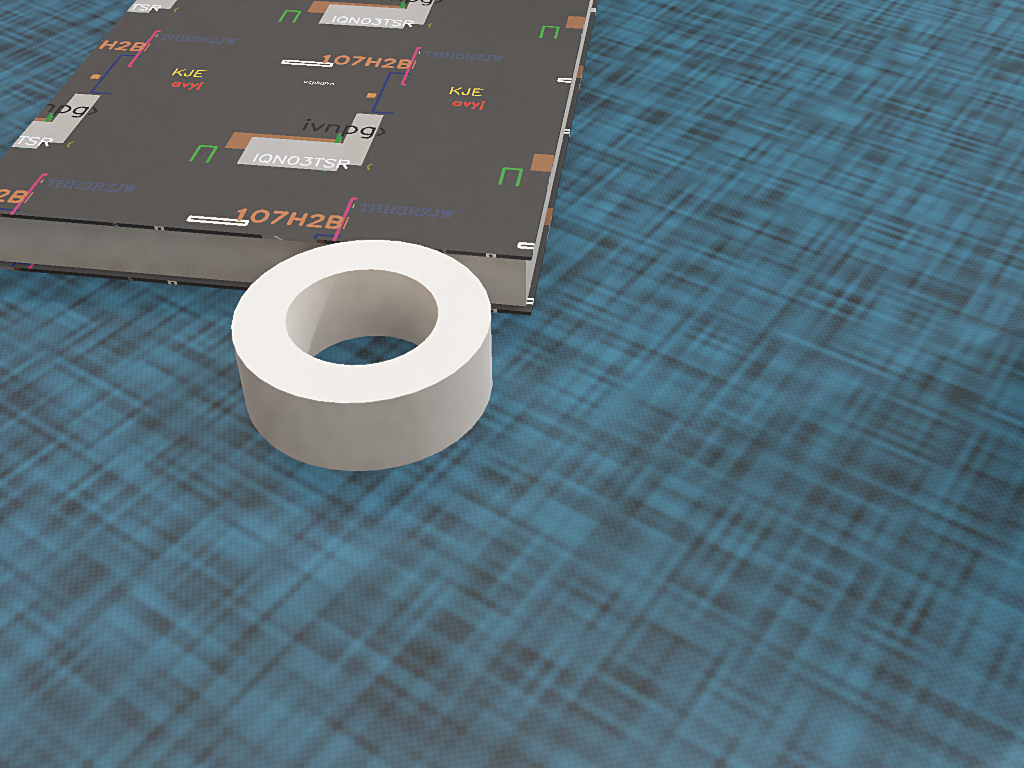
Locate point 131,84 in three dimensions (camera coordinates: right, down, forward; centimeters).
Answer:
(-10.4, -8.2, 33.3)

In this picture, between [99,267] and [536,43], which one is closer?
[99,267]

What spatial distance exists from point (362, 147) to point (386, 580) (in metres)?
0.13

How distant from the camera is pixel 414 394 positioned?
23.7 cm

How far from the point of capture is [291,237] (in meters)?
0.28

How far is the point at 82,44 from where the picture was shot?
1.272 feet

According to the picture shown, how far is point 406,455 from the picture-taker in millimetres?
247

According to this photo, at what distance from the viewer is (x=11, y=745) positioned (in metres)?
0.20

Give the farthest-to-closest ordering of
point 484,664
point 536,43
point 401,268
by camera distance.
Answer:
point 536,43, point 401,268, point 484,664

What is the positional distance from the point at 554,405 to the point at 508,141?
0.271 feet

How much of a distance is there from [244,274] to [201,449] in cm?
5.6

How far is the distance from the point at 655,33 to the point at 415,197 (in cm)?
13.9

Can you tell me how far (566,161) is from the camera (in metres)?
0.34

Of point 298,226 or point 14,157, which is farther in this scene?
point 14,157

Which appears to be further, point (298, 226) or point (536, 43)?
point (536, 43)

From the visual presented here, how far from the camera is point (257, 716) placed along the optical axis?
20.5cm

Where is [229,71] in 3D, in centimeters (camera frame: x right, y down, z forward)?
(-7.9, -8.7, 33.9)

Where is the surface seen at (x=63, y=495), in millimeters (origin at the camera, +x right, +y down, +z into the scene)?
(-90, 22, 243)

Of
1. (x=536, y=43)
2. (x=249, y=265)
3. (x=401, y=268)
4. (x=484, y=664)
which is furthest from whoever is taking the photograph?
(x=536, y=43)

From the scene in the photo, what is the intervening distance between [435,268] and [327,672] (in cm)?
9.5

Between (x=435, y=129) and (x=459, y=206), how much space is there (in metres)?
0.04

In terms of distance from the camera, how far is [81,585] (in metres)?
0.23

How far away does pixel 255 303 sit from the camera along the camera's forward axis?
0.846ft
